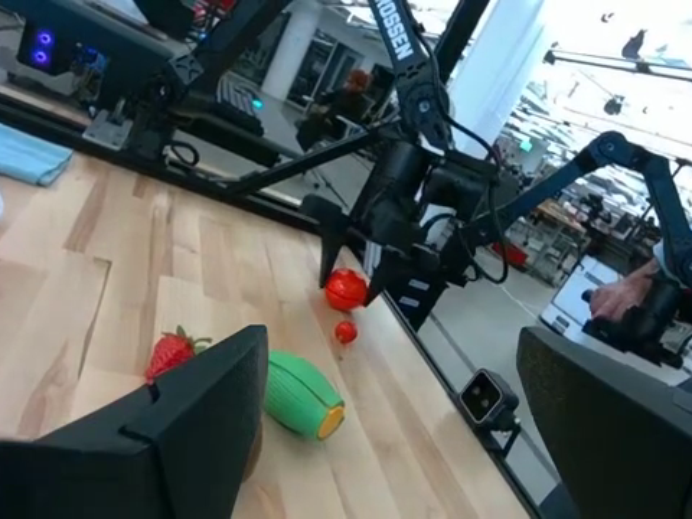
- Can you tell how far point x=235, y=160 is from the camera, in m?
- 0.958 m
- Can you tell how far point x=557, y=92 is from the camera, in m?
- 4.457 m
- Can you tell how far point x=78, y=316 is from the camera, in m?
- 0.371 m
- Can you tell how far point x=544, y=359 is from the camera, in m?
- 0.093 m
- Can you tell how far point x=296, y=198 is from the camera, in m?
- 0.918 m
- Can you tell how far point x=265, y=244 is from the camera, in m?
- 0.680 m
